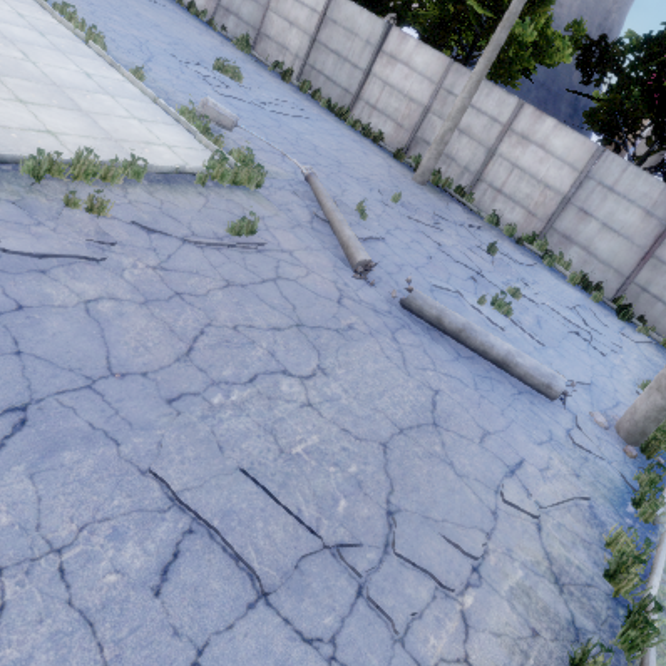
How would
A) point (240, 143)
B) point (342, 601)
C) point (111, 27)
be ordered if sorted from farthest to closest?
point (111, 27) > point (240, 143) > point (342, 601)

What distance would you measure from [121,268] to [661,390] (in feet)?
26.1

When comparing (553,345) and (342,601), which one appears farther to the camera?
(553,345)

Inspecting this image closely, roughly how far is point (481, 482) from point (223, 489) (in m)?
3.03

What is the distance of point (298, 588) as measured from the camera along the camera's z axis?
449 cm

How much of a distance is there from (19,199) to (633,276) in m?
14.9

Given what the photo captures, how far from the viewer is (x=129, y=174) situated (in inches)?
329

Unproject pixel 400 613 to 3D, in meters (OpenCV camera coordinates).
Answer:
(0.59, 2.19, 4.62)

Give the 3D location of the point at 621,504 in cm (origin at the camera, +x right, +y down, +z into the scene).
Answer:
(393, 228, 718)

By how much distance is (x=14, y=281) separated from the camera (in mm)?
5748

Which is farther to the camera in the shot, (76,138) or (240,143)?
(240,143)

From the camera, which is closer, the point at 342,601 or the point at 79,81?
the point at 342,601

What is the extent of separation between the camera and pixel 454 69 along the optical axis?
16533mm

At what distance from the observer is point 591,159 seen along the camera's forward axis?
14584 millimetres

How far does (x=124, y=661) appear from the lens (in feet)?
12.2

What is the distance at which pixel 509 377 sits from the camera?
8676 mm

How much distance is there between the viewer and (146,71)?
517 inches

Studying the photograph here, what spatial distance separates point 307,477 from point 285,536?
693 mm

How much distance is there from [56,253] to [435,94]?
14.7 m

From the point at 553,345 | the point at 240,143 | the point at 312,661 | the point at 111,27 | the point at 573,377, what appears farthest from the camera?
the point at 111,27

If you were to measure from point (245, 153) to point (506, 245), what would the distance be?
8294 millimetres

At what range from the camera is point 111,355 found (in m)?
5.53

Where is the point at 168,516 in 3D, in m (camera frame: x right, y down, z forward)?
(-1.20, 1.33, 4.52)
